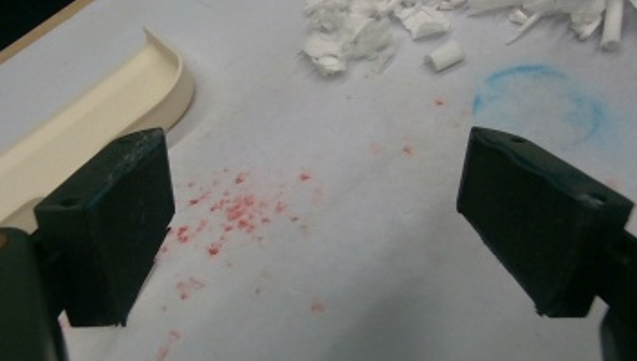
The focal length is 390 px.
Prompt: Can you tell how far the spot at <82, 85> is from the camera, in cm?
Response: About 27.4 cm

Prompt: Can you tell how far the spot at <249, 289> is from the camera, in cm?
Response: About 14.9 cm

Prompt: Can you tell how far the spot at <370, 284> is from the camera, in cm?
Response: About 13.9 cm

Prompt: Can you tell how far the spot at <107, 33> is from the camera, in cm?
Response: About 31.3 cm

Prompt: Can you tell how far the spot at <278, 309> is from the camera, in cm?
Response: About 14.2 cm

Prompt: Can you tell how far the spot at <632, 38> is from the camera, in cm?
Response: About 17.0 cm

